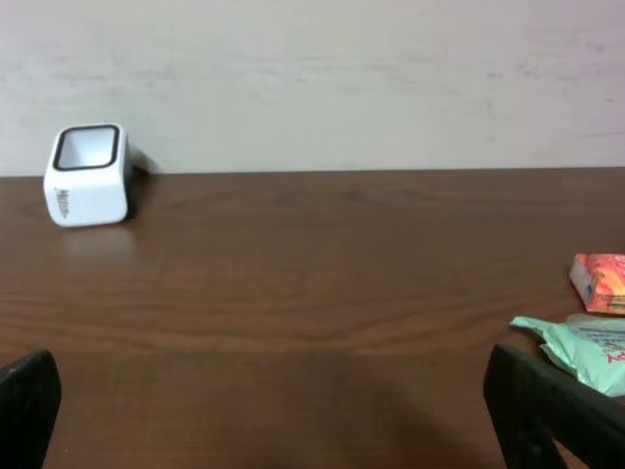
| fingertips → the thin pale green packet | 0.323 meters |
